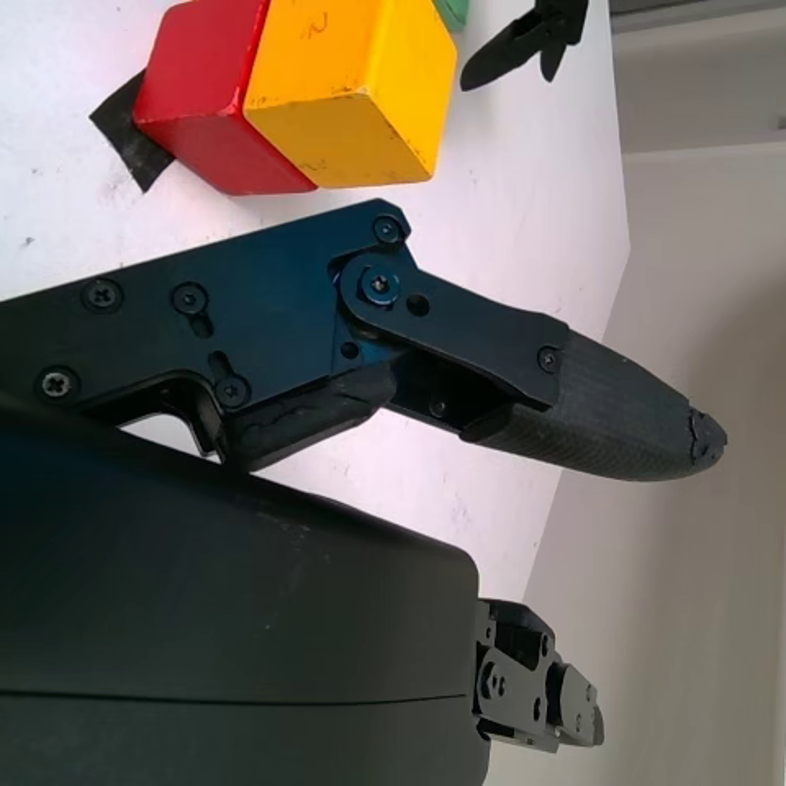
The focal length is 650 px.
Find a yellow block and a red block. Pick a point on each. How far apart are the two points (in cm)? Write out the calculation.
Yellow block: at (352, 84), depth ≈ 17.8 cm
Red block: at (213, 90), depth ≈ 20.2 cm
Difference in the image plane ≈ 4.8 cm
Depth difference = 20.2 - 17.8 = 2.4 cm
Straight-line distance = √(difference in the image plane² + depth difference²) = √(4.8² + 2.4²) = 5.4 cm
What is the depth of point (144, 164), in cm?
22.6
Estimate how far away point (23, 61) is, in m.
0.186
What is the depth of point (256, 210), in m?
0.279
